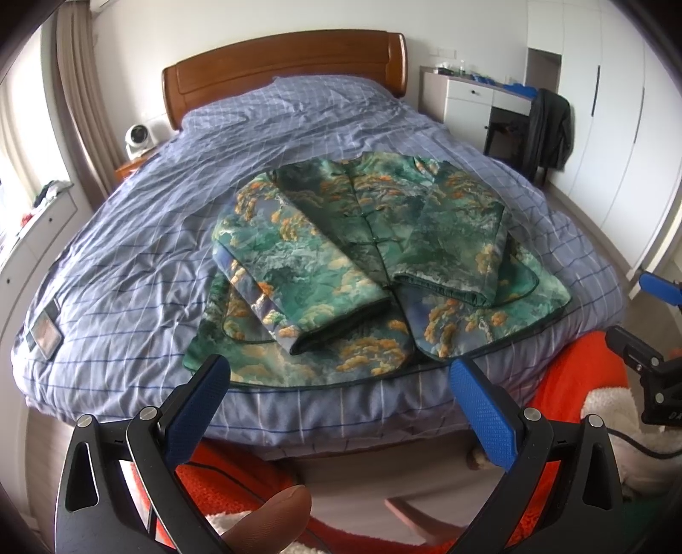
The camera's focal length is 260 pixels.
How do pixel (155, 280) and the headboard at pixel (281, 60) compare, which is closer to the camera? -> Pixel (155, 280)
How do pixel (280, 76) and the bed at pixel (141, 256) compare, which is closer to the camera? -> The bed at pixel (141, 256)
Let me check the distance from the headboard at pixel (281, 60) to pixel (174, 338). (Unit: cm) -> 190.0 cm
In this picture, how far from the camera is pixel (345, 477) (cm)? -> 60.2 cm
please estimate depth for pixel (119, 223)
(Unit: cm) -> 55.8 cm
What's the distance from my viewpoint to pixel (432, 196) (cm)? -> 48.0 cm
